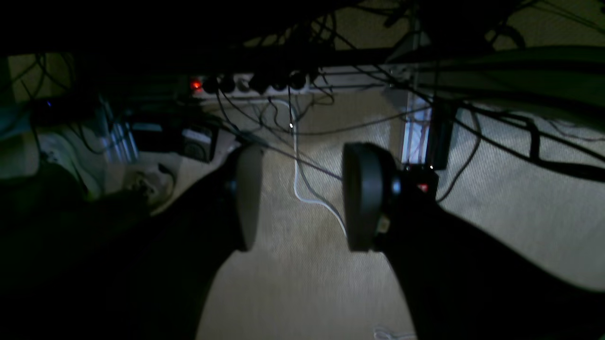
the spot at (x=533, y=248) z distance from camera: 714 mm
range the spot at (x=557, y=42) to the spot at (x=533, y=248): 531 mm
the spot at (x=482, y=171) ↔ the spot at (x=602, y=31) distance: 369 mm
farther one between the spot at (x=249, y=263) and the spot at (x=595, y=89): the spot at (x=249, y=263)
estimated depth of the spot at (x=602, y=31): 524 mm
